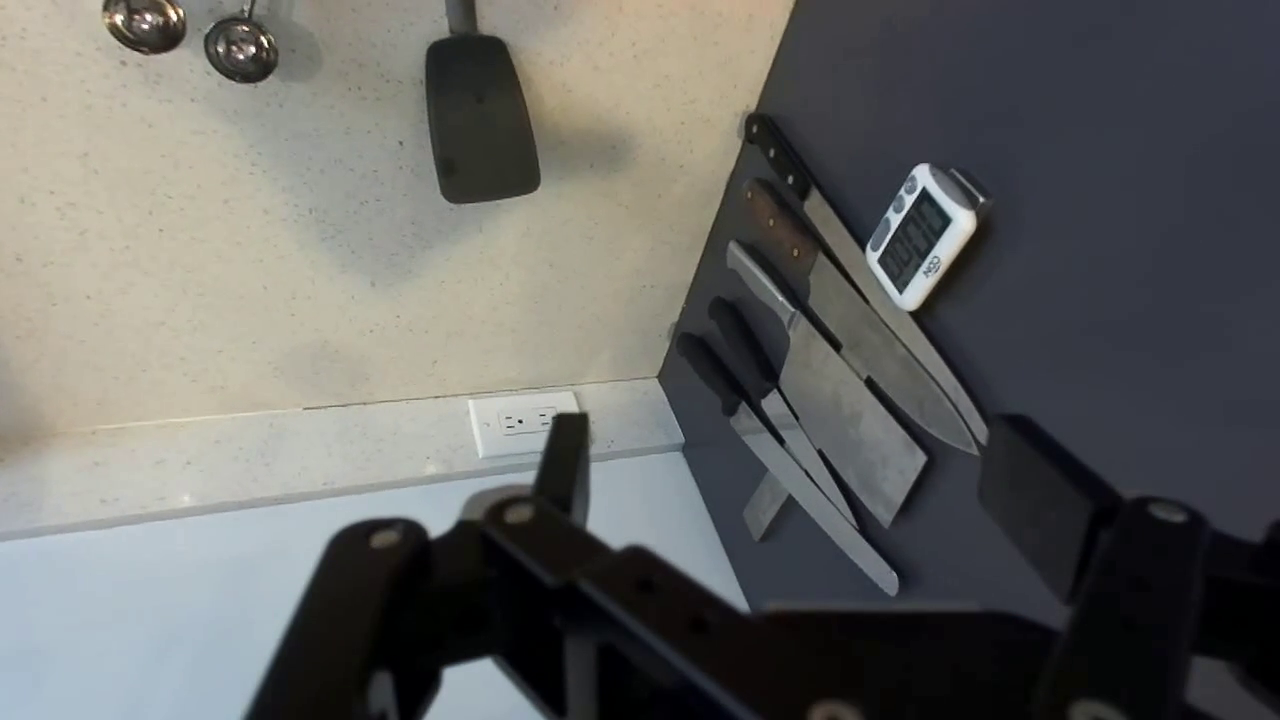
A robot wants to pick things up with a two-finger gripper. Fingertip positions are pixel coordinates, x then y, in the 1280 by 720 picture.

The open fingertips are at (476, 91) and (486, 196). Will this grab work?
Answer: No

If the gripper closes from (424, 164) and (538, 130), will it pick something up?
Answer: Yes

